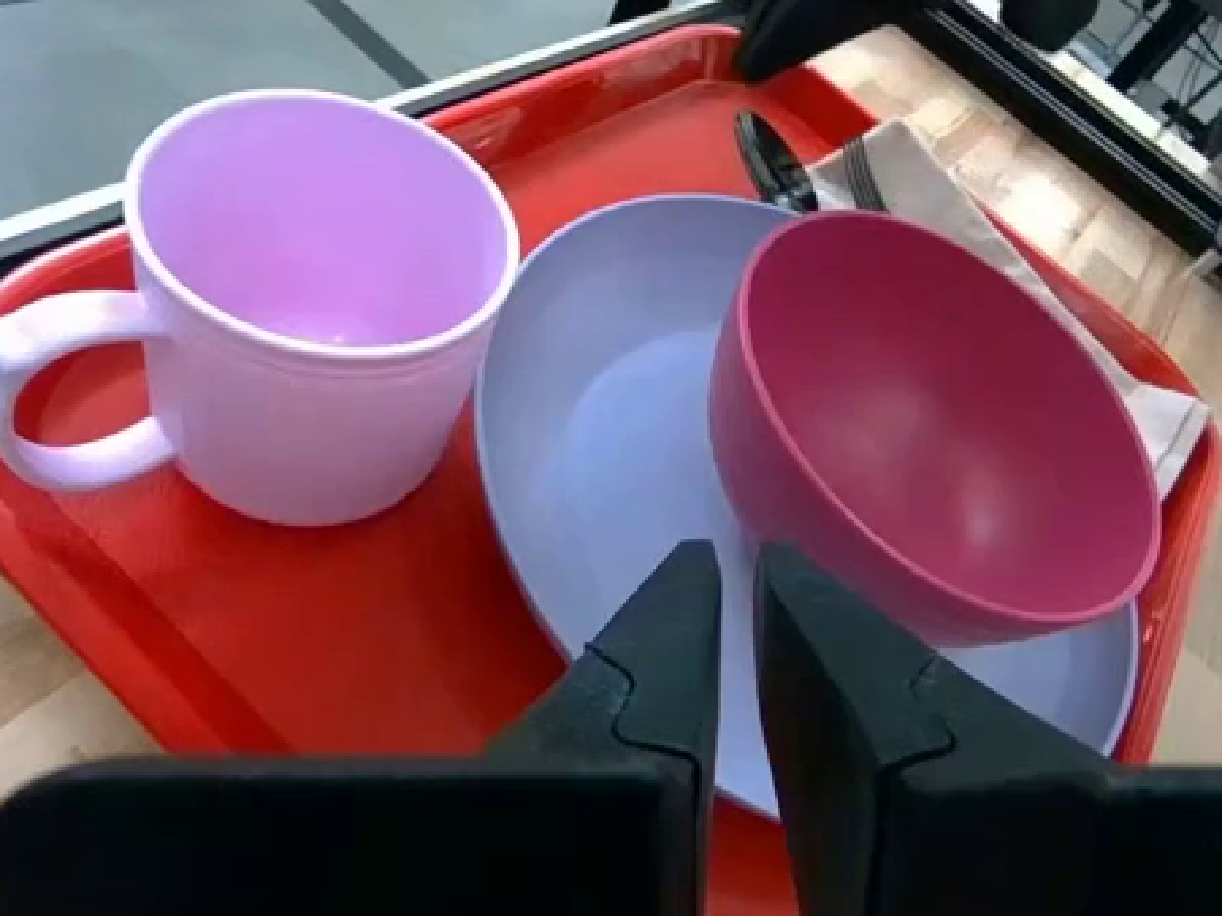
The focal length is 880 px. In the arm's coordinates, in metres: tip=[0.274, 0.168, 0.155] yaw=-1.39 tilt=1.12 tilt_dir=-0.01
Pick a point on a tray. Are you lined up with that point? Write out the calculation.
Tray: pixel (342, 640)
Going straight down, the gripper lands at: (484, 911)
Gap right in the picture ≈ -0.050 m
Gap up in the picture ≈ 0.062 m
Picture right, in the arm's axes = (cos(yaw), sin(yaw)) = (cos(-1.39), sin(-1.39)) = (0.180, -0.984)
Picture up, in the arm's axes = (-sin(yaw), cos(yaw)) = (0.984, 0.180)
Move = gap right · picture right + gap up · picture up = -0.050 · (0.180, -0.984) + 0.062 · (0.984, 0.180) = (0.052, 0.060) m
Goal = tip + move = (0.274, 0.168) + (0.052, 0.060) = (0.326, 0.228) m
Distance to move = √(0.052² + 0.060²) = 0.079 m
Lined up (within 0.02 m)? 0.079 ≥ 0.02, so no
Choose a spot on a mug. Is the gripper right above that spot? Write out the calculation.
Mug: pixel (323, 239)
Going straight down, the gripper lands at: (484, 911)
Gap right in the picture ≈ -0.082 m
Gap up in the picture ≈ 0.152 m
Picture right, in the arm's axes = (cos(yaw), sin(yaw)) = (cos(-1.39), sin(-1.39)) = (0.180, -0.984)
Picture up, in the arm's axes = (-sin(yaw), cos(yaw)) = (0.984, 0.180)
Move = gap right · picture right + gap up · picture up = -0.082 · (0.180, -0.984) + 0.152 · (0.984, 0.180) = (0.135, 0.108) m
Goal = tip + move = (0.274, 0.168) + (0.135, 0.108) = (0.409, 0.276) m
Distance to move = √(0.135² + 0.108²) = 0.173 m
Lined up (within 0.02 m)? 0.173 ≥ 0.02, so no
